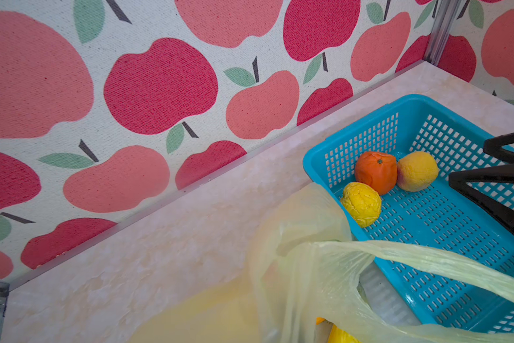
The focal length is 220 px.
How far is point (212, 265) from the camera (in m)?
0.404
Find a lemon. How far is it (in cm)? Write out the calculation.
Location: (360, 201)
Edge pixels: (348, 184), (376, 219)
Size in pixels = √((376 - 348)² + (219 - 184)²) = 45 px
True size ≈ 6.9 cm
Distance = focal length × true size / size in pixels = 220 × 6.9 / 45 = 33.7 cm
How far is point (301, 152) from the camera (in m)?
0.514
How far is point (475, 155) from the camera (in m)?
0.352
